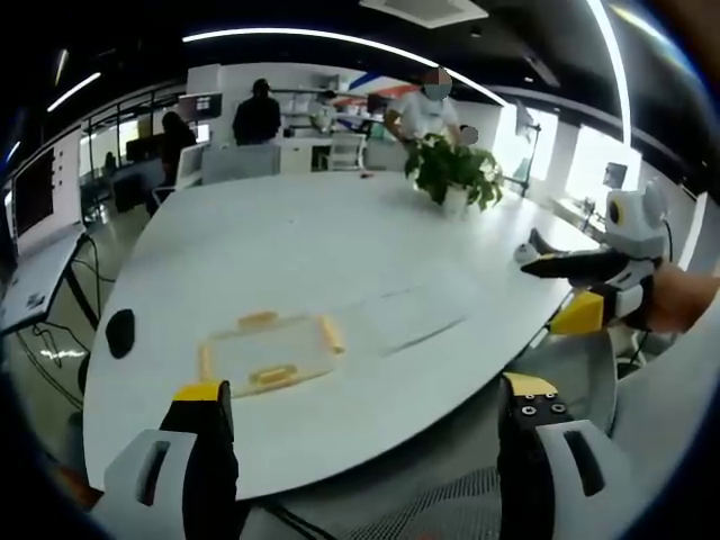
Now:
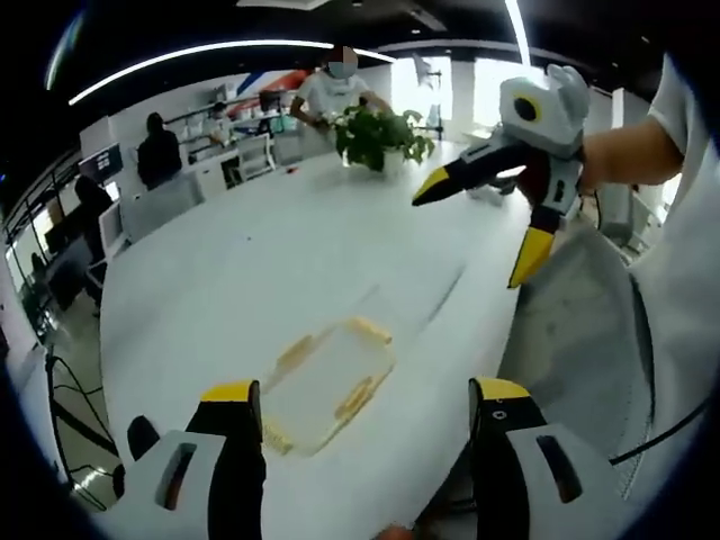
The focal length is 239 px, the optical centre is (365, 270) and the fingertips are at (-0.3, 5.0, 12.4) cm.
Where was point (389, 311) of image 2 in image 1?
[361, 327]
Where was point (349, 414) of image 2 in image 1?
[262, 386]
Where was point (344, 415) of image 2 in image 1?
[258, 384]
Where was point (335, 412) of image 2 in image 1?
[250, 376]
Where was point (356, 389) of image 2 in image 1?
[276, 369]
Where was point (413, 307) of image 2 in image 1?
[385, 334]
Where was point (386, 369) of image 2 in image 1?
[321, 371]
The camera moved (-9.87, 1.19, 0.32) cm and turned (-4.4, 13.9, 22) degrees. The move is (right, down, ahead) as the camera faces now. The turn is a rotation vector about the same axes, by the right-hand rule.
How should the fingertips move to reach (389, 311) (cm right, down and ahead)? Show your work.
Match in image 1: (361, 327)
Lens distortion: small
With the camera's turn undone = (361, 327) rotated by (4.4, -13.9, -22) degrees = (322, 318)
Disparity in x = 322 - 389 = -67 px
Pixels from centre = 322 - 365 = -43 px
Depth = (focal length * move right - pixels from centre * move ahead) / disparity = (239 * (-9.87) - (-43) * 0.32) / (-67) = (-2358.93 - (-13.76)) / (-67) = -2345.17 / (-67) = 35.0 cm
Right of the camera = (x - centre x) * depth / focal length = (389 - 365) * 35.0 / 239 = 3.5 cm
Down from the camera = (y - centre y) * depth / focal length = (311 - 270) * 35.0 / 239 = 6.0 cm
From the fingertips = (right, down, depth) - fingertips = (3.5, 6.0, 35.0) - (-0.3, 5.0, 12.4) = (3.8, 1.0, 22.6) cm
Would the fingertips close on that exact spot? no
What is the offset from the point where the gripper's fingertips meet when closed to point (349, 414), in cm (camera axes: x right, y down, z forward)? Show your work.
Match in image 1: (262, 386)
Lens distortion: large, but it has little effect on this depth
With the camera's turn undone = (262, 386) rotated by (4.4, -13.9, -22) degrees = (247, 420)
Disparity in x = 247 - 349 = -102 px
Pixels from centre = 247 - 365 = -118 px
Depth = (focal length * move right - pixels from centre * move ahead) / disparity = (239 * (-9.87) - (-118) * 0.32) / (-102) = (-2358.93 - (-37.76)) / (-102) = -2321.17 / (-102) = 22.8 cm
Right of the camera ≈ -1.8 cm
Down from the camera ≈ 15.9 cm
From the fingertips = (right, down, depth) - fingertips = (-1.8, 15.9, 22.8) - (-0.3, 5.0, 12.4) = (-1.5, 10.9, 10.4) cm
Would the fingertips close on that exact spot? no
